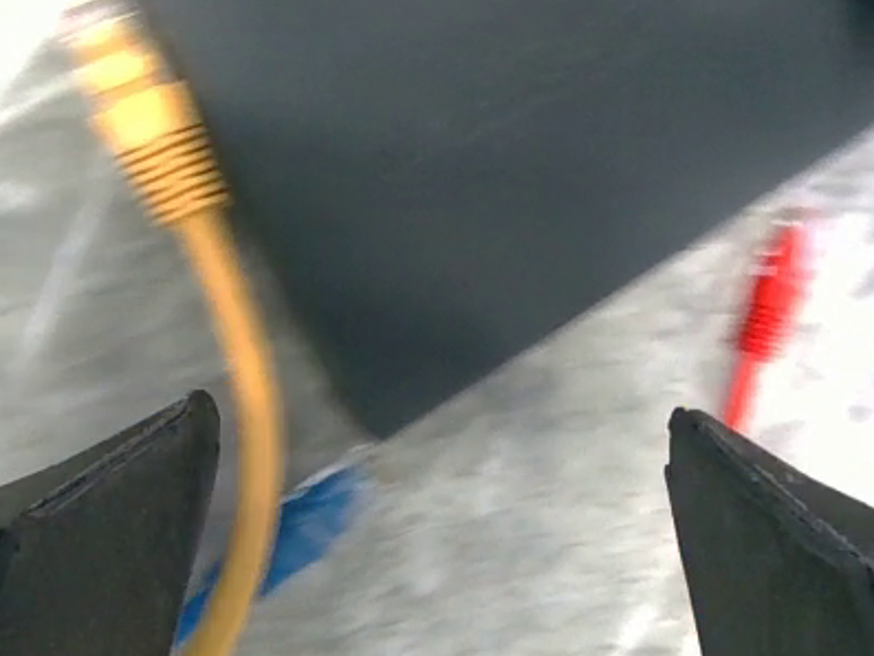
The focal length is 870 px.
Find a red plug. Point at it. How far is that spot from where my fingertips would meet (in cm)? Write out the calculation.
Where the fingertips would meet: at (440, 423), depth ≈ 14.9 cm
Red plug: at (769, 289), depth ≈ 22.9 cm
Ahead = object depth − fingertip depth = 22.9 − 14.9 = 8.0 cm
Right of the fingertips ≈ 8.4 cm
Down from the fingertips ≈ -2.6 cm
Total distance = √(ahead² + right² + down²) = √(8.0² + 8.4² + (-2.6)²) = 11.9 cm
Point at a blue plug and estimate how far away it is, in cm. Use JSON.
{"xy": [302, 525], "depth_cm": 17.9}
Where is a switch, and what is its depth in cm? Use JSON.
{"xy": [522, 51], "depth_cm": 15.6}
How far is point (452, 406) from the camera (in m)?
0.199
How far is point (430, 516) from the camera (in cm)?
20.2
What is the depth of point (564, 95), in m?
0.163
